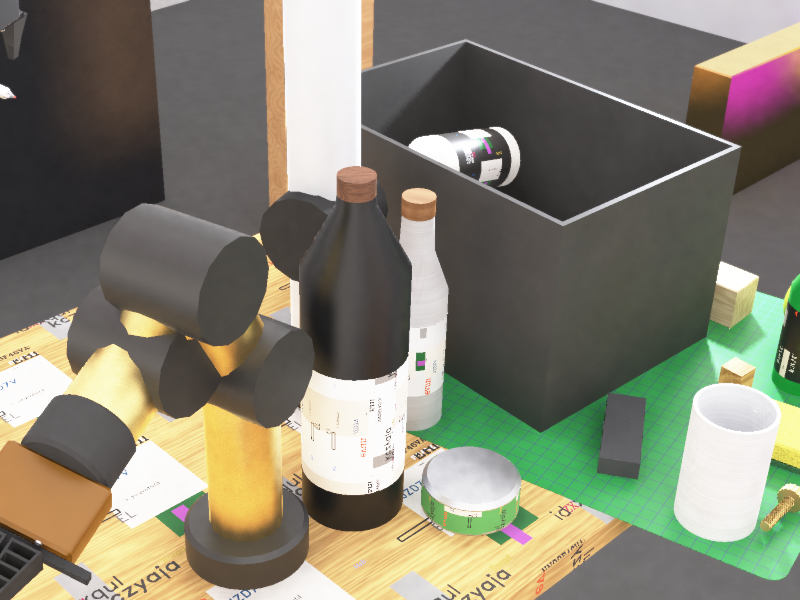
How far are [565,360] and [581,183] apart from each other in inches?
11.70

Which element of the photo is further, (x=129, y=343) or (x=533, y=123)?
(x=533, y=123)

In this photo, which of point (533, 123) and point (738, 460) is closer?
point (738, 460)

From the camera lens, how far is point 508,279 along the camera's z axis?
115.0 centimetres

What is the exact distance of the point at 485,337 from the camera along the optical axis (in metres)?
1.20

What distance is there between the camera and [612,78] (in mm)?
4557

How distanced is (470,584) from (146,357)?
341 millimetres

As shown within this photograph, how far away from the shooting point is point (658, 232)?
1.19m

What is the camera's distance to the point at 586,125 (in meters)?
1.36

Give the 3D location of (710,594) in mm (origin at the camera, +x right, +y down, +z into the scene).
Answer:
(575, 546, 2342)

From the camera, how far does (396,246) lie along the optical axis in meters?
0.96

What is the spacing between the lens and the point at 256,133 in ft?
13.30

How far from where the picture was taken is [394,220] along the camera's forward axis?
1.25m

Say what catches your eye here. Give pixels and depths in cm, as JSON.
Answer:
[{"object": "bottle", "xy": [355, 361], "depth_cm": 97.5}, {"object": "can", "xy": [470, 491], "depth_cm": 106.0}]

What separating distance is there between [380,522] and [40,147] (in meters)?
2.45

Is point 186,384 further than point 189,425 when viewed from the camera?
No

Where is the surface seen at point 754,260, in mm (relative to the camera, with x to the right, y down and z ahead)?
(963, -107, 3435)

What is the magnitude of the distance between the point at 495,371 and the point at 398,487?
0.19 metres
